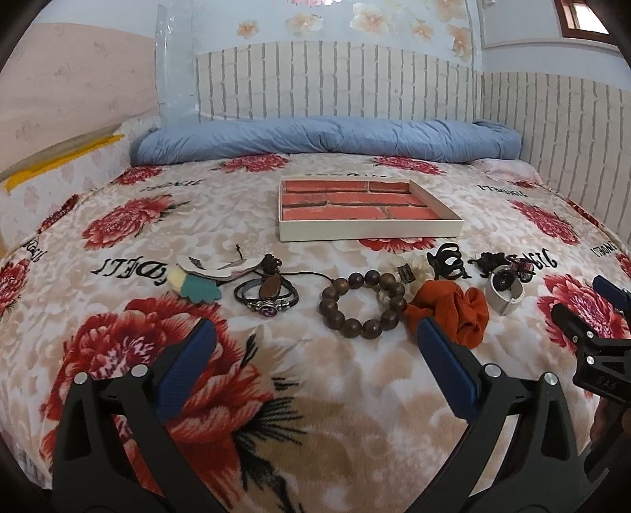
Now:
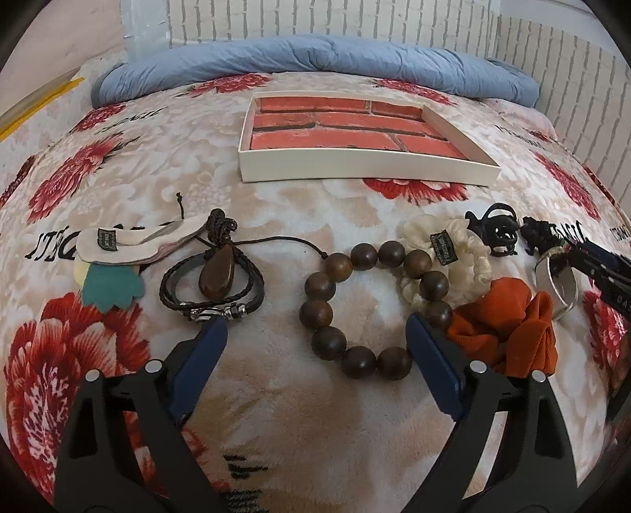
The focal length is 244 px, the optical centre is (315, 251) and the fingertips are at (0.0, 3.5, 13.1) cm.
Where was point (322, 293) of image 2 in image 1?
[332, 296]
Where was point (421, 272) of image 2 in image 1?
[388, 284]
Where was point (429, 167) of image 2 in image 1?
[408, 228]
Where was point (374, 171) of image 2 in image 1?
[367, 233]
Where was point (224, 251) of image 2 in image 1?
[275, 276]
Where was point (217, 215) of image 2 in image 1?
[269, 257]
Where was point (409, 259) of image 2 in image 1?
[381, 278]
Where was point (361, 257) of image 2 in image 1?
[353, 280]
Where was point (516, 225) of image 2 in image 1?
[460, 255]
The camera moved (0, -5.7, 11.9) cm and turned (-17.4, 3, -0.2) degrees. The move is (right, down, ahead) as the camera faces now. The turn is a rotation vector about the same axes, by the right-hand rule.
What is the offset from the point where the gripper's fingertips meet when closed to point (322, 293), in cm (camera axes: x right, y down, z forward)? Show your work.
Match in image 1: (332, 296)
Lens distortion: small
Corrected for the turn = (332, 296) rotated by (17.4, -3, 0.2) degrees = (319, 221)
Shift in y = 221 - 293 = -72 px
Pixels from centre = 221 - 251 = -30 px
Depth = (focal length * move down - pixels from centre * move ahead) / shift = (244 * (-5.7) - (-30) * 11.9) / (-72) = (-1390.8 - (-357)) / (-72) = -1033.8 / (-72) = 14.4 cm
Right of the camera = (x - centre x) * depth / focal length = (322 - 315) * 14.4 / 244 = 0.4 cm
Down from the camera = (y - centre y) * depth / focal length = (293 - 251) * 14.4 / 244 = 2.5 cm
Offset = (right, down, depth) - fingertips = (0.4, 2.5, 14.4) - (0.0, 3.5, 13.1) = (0.4, -1.0, 1.3) cm
If I closed now, would that point be between the fingertips? maybe
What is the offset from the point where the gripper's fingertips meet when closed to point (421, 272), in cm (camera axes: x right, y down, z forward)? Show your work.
Match in image 1: (388, 284)
Lens distortion: small
Corrected for the turn = (388, 284) rotated by (17.4, -3, 0.2) degrees = (375, 210)
Shift in y = 210 - 272 = -62 px
Pixels from centre = 210 - 251 = -41 px
Depth = (focal length * move down - pixels from centre * move ahead) / shift = (244 * (-5.7) - (-41) * 11.9) / (-62) = (-1390.8 - (-487.9)) / (-62) = -902.9 / (-62) = 14.6 cm
Right of the camera: about 6.8 cm
Down from the camera: about 1.4 cm
Offset = (right, down, depth) - fingertips = (6.8, 1.4, 14.6) - (0.0, 3.5, 13.1) = (6.8, -2.1, 1.5) cm
If I closed now, would that point be between the fingertips? no
